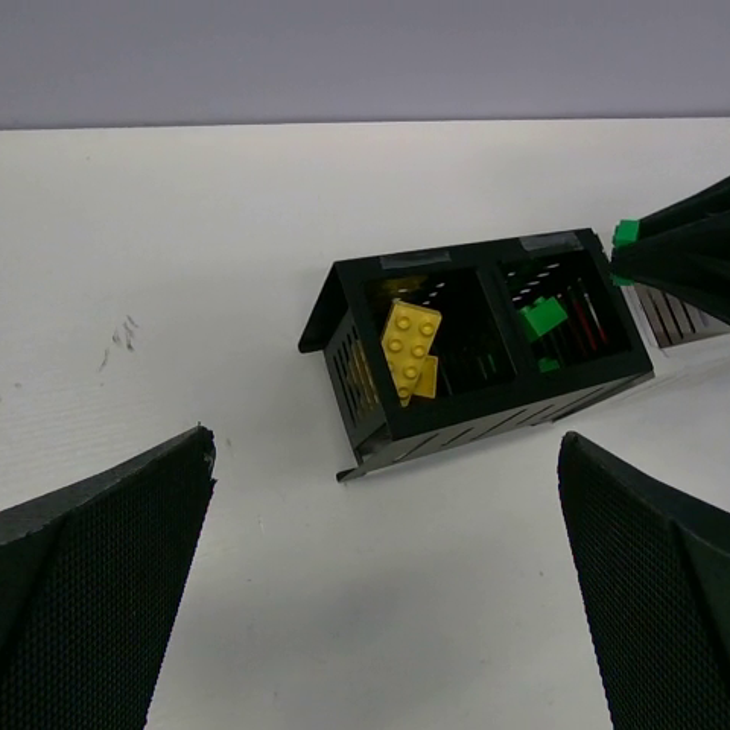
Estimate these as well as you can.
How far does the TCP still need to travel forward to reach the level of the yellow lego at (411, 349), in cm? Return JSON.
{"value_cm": 17.1}
